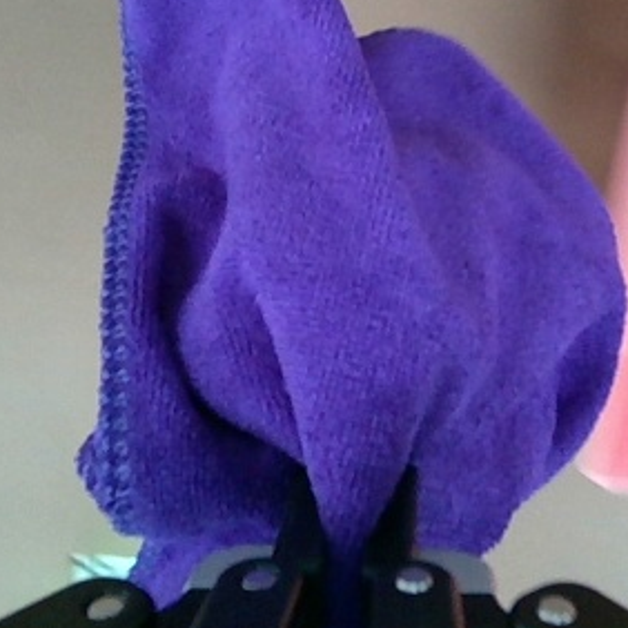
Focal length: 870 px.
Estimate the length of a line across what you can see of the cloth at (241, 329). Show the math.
Physical size ≈ 10.6 cm
Endpoints: (99, 505), (467, 52)
Size in pixels = sqrt((467 - 99)^2 + (505 - 52)^2) = 584 px
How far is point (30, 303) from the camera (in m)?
0.532
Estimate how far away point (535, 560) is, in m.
0.636
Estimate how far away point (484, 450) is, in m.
0.156
